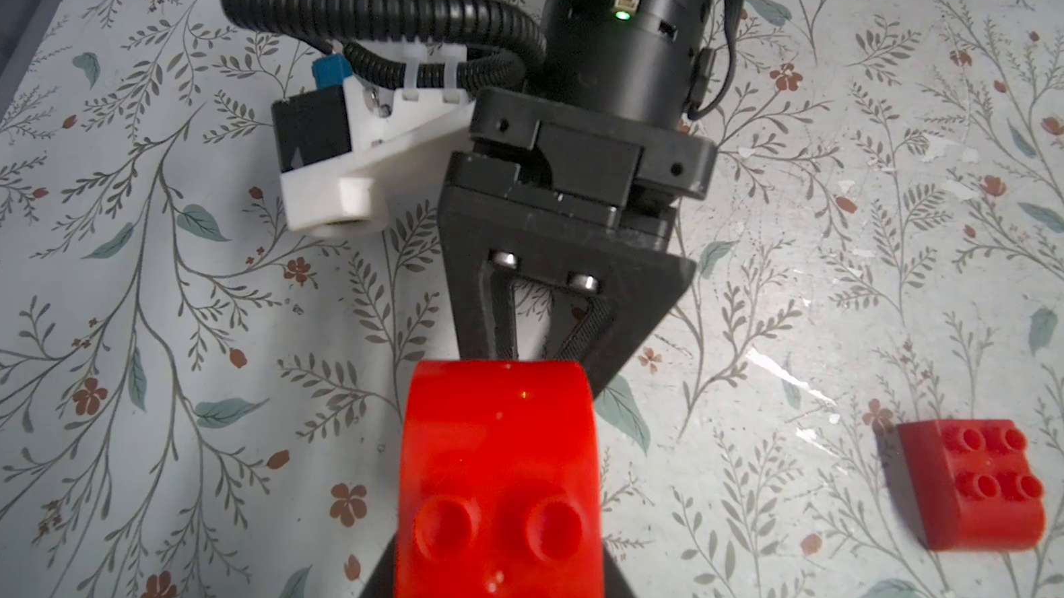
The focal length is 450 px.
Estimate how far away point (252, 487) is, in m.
0.199
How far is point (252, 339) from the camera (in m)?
0.219
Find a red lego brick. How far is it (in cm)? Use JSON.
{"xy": [500, 581], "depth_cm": 6.8}
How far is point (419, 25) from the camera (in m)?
0.106
